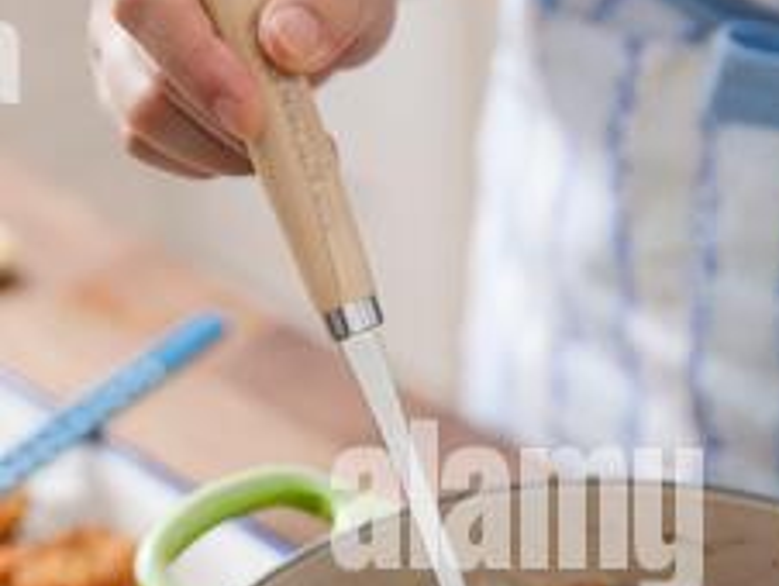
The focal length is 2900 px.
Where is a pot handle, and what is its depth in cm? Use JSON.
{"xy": [232, 508], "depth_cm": 81.1}
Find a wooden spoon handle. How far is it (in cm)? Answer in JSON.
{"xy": [284, 98], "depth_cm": 74.6}
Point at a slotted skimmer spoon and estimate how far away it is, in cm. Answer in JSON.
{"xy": [363, 346], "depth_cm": 75.1}
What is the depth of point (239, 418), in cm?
100.9
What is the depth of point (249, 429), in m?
1.00
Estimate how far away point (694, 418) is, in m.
1.07
